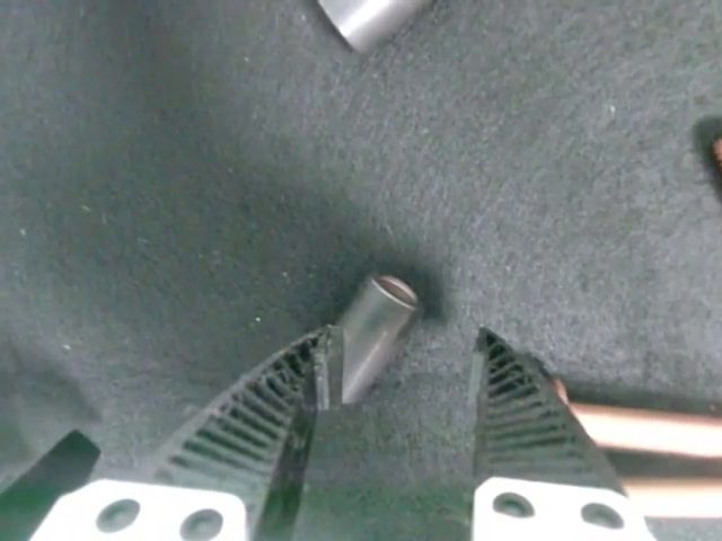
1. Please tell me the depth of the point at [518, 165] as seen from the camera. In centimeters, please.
14.1cm.
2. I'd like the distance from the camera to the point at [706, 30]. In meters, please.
0.122m.
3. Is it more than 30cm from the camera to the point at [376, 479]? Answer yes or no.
No.
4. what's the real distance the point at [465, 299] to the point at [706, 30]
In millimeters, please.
90mm.
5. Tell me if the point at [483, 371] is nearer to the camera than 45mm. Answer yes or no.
No.
